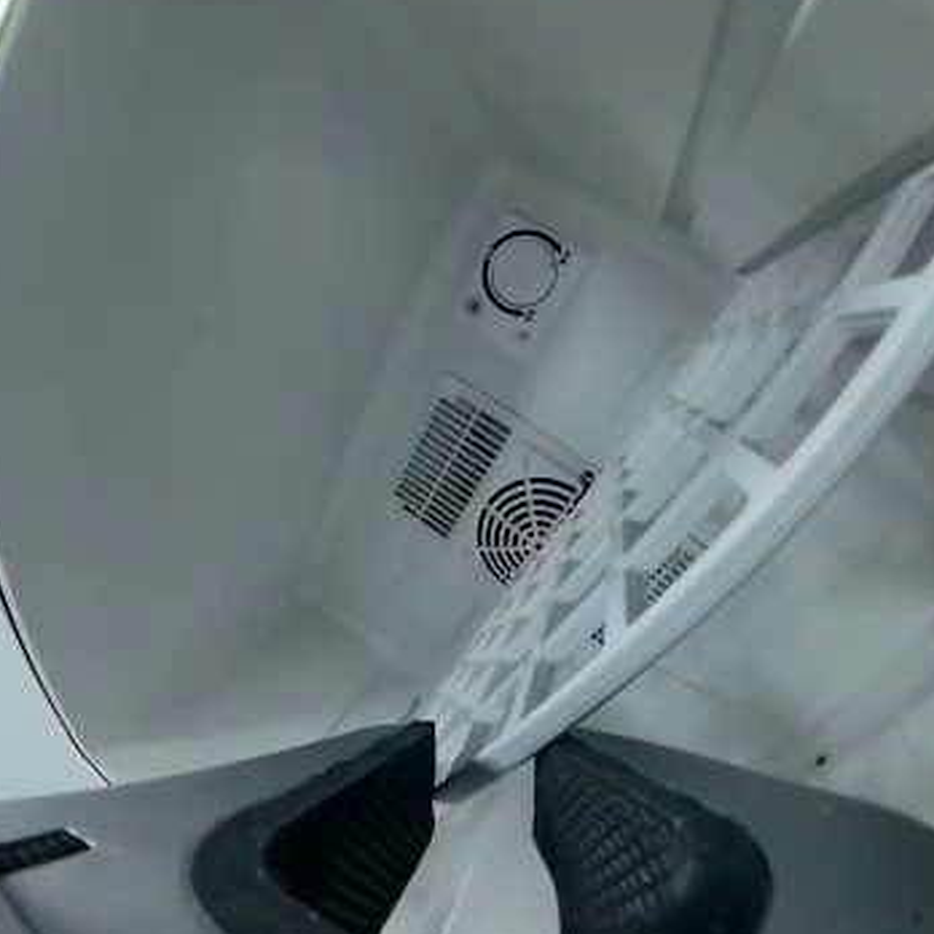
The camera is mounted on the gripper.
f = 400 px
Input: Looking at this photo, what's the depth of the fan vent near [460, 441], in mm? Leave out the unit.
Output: 245
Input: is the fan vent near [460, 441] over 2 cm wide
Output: Yes.
